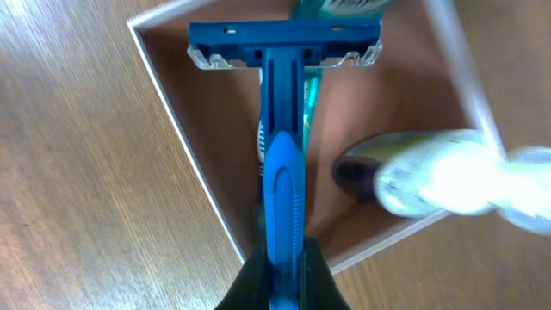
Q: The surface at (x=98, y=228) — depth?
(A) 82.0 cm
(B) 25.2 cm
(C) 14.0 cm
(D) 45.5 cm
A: B
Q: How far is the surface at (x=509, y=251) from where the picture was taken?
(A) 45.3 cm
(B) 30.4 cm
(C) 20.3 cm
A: B
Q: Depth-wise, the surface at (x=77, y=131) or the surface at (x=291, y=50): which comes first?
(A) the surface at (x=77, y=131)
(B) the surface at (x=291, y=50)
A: B
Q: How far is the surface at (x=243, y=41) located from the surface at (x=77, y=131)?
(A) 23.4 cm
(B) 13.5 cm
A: A
